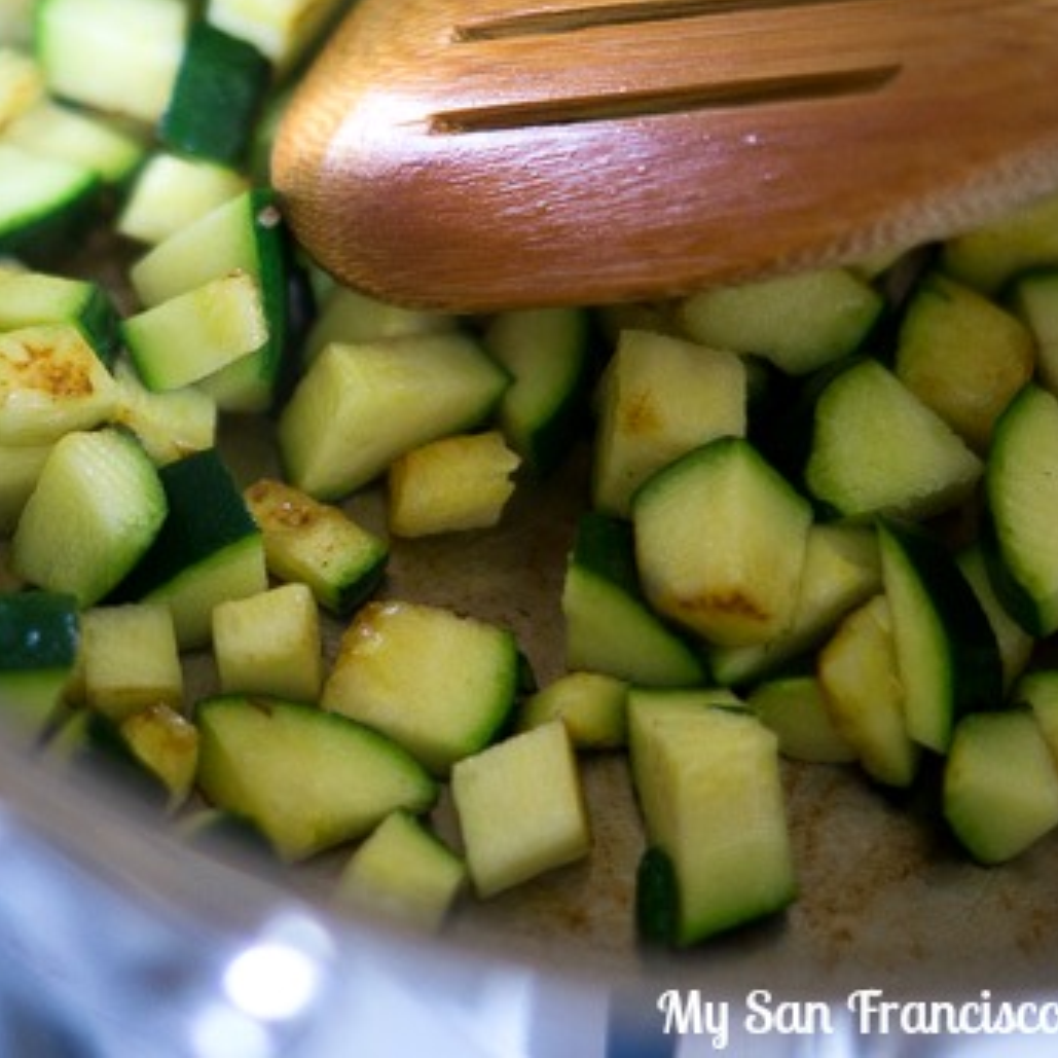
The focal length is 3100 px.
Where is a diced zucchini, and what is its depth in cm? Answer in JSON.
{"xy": [707, 818], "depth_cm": 28.2}
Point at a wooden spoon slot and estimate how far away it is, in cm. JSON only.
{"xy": [689, 7], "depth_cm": 29.6}
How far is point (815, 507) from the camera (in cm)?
30.7
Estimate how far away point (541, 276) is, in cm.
29.7
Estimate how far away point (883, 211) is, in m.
0.279
